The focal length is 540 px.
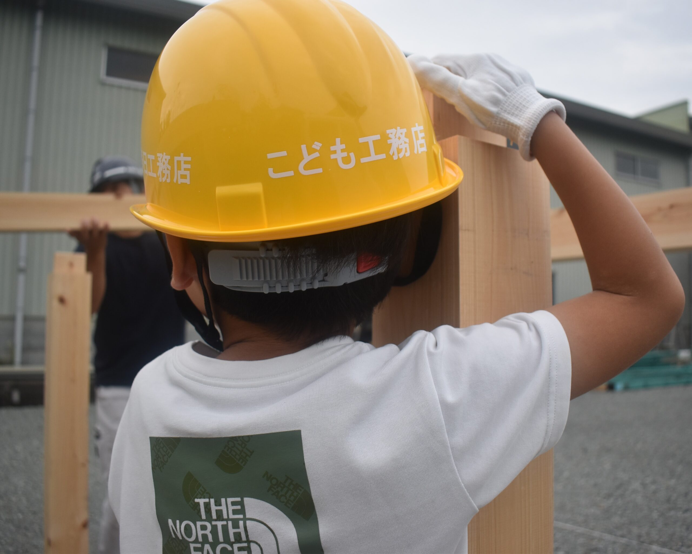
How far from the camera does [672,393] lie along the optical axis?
37.4 ft

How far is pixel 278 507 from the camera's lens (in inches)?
36.1

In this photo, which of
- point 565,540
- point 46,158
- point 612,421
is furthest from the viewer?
point 46,158

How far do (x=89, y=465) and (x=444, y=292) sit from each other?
6.00 metres

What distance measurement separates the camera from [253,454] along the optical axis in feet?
3.04

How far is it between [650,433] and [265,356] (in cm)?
789

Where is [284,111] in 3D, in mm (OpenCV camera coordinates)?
(-109, -293, 954)

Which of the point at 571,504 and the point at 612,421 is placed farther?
the point at 612,421

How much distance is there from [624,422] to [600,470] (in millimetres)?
2839

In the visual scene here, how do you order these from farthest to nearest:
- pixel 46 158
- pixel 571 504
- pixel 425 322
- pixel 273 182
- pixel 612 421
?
pixel 46 158
pixel 612 421
pixel 571 504
pixel 425 322
pixel 273 182

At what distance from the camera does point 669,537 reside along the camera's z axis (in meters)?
3.98

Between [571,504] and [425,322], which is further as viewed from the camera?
[571,504]

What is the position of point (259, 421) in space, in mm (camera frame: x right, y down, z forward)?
(-148, 246, 920)

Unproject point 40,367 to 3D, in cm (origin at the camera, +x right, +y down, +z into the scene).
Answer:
(-554, 163, 978)

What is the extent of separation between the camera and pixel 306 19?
100cm

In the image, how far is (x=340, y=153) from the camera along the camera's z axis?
3.20ft

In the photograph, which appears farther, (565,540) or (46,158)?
(46,158)

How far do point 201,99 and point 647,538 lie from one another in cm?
449

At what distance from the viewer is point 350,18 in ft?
3.43

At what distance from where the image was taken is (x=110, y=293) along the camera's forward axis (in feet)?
11.5

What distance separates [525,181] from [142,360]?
2875mm

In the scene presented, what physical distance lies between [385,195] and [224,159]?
30cm

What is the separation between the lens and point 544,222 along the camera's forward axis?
1.26 m
